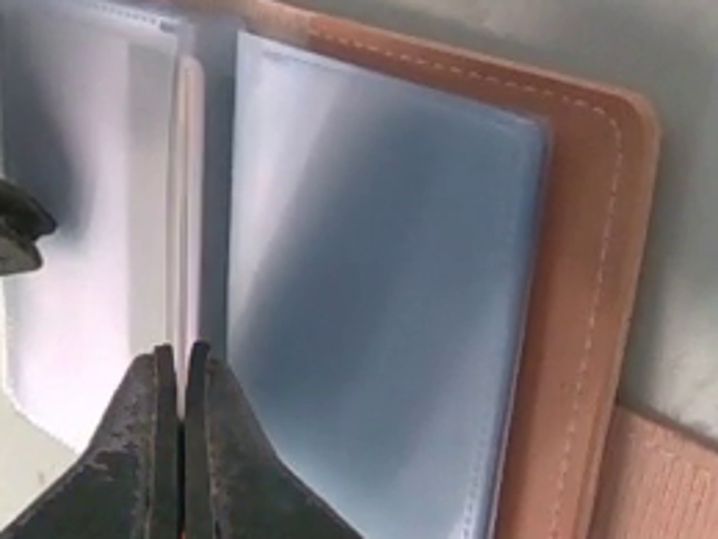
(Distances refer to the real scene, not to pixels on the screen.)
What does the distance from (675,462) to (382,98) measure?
0.200 feet

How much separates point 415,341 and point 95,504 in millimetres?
82

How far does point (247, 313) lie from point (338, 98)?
4.4 cm

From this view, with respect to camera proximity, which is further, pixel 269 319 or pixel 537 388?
pixel 269 319

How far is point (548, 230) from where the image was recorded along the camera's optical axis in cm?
15.4

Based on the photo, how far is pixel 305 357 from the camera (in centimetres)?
19.0

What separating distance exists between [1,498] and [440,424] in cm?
19.1

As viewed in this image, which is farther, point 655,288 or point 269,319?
point 269,319

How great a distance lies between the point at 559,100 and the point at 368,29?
0.035 meters

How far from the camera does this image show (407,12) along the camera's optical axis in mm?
173

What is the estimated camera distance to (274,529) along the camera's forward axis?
91 mm

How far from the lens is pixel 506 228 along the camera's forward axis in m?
0.155

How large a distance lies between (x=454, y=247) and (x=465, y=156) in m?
0.013

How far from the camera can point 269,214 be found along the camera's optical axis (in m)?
0.189

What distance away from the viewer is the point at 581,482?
0.159 meters

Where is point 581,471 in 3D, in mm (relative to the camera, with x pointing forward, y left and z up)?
(159, -28, -26)

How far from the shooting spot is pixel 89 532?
88 millimetres

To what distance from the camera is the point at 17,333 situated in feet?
0.808

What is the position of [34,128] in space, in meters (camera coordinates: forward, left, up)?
(0.223, 0.063, 0.027)

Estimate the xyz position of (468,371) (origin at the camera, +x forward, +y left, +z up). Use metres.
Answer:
(0.165, -0.014, -0.014)
